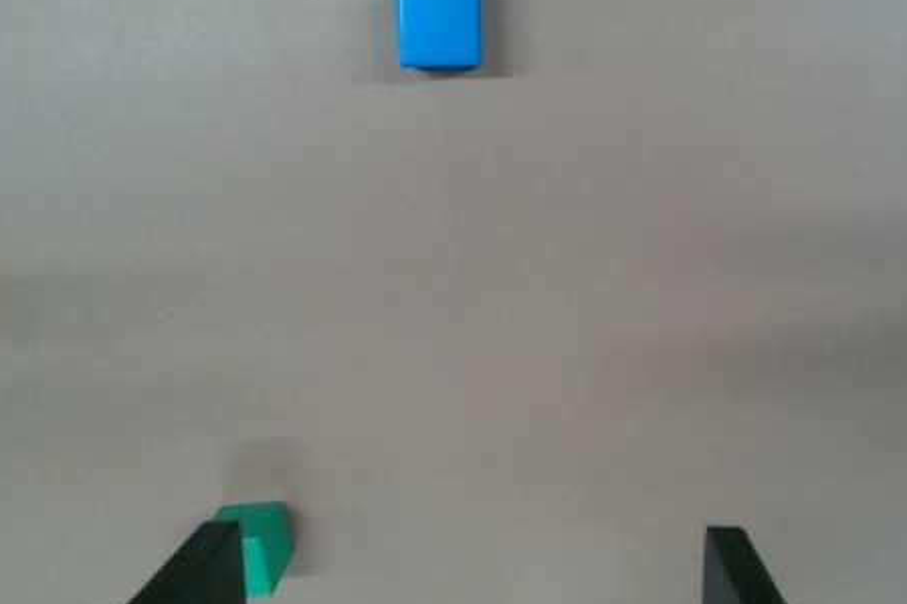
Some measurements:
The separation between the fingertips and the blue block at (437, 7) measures 0.369 m.
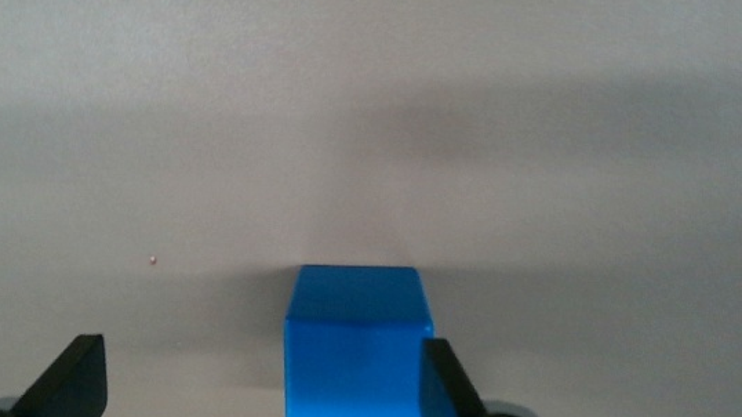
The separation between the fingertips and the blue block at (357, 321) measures 0.030 m.
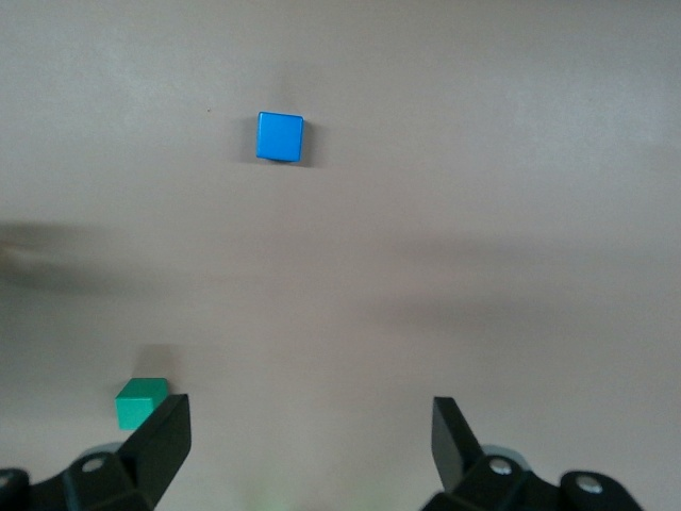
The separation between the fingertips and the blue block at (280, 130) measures 0.359 m.
